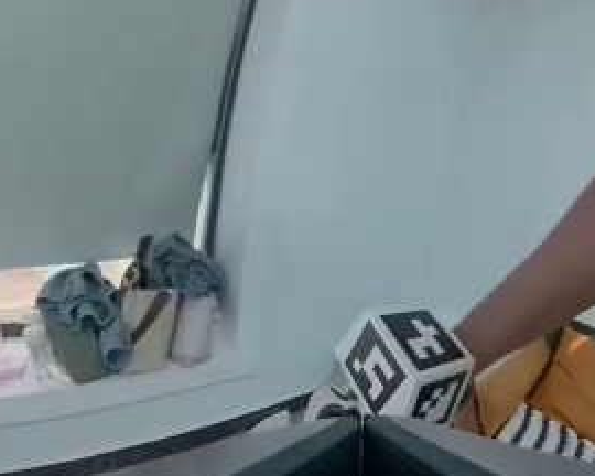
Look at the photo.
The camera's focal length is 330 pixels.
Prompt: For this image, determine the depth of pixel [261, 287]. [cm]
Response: 108.8 centimetres

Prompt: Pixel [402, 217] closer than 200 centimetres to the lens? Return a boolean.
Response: true

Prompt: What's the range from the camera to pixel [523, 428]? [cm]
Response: 81.0 centimetres

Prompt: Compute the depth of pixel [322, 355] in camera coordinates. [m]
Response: 1.354 metres

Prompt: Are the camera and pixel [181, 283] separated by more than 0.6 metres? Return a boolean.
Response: true

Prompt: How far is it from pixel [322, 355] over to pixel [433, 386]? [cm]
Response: 123.1 centimetres

